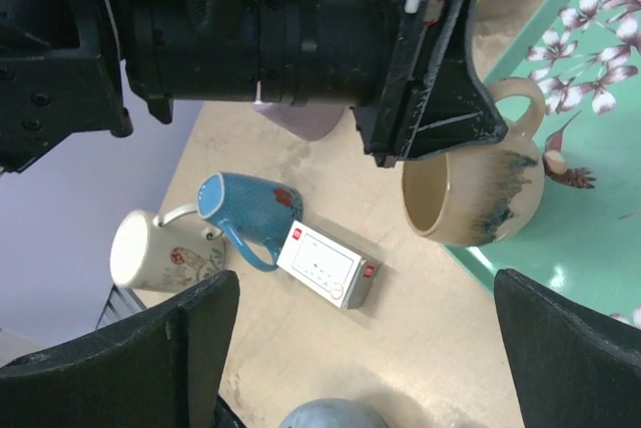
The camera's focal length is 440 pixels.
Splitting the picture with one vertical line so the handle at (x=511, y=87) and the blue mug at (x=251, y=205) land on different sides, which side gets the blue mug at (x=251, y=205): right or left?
left
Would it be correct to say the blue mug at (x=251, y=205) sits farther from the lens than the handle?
yes
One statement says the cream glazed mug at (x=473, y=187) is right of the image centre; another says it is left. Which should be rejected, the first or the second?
the second
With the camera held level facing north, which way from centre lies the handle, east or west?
east
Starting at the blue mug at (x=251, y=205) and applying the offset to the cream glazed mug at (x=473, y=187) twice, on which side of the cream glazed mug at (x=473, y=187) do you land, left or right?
right
